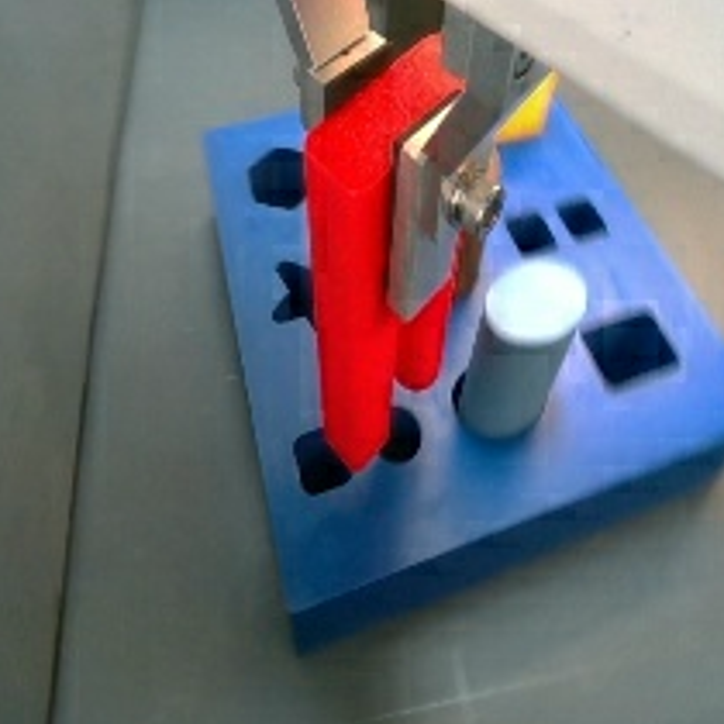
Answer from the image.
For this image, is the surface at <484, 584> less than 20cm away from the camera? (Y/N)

N.

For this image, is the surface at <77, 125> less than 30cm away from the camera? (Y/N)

N.

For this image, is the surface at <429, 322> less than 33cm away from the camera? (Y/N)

Y.

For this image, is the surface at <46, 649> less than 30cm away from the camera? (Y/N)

Y.

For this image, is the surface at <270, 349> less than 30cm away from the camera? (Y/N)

Y.

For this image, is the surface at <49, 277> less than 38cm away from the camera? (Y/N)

Y.

